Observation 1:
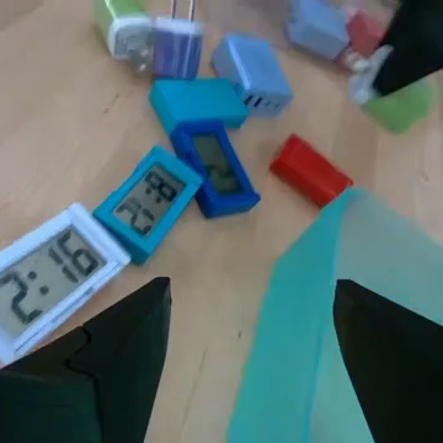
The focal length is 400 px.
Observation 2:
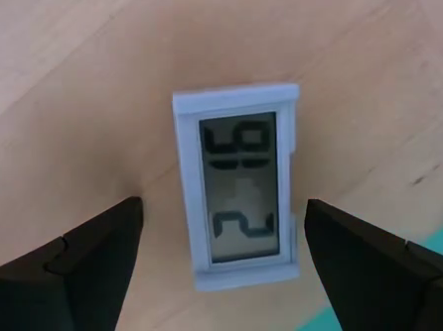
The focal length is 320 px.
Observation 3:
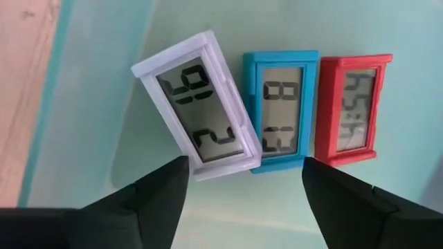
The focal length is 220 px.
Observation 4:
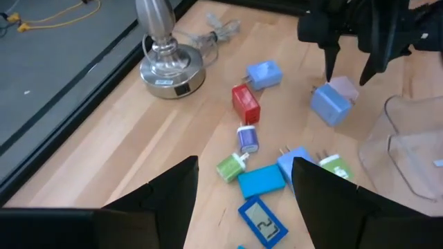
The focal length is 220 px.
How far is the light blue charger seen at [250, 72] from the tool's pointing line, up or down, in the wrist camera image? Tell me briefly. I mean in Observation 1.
A correction of 0.06 m up.
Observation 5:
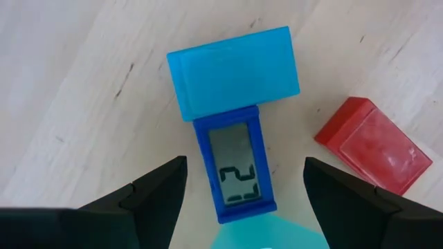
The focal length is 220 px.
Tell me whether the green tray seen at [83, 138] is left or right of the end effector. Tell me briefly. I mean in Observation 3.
Left.
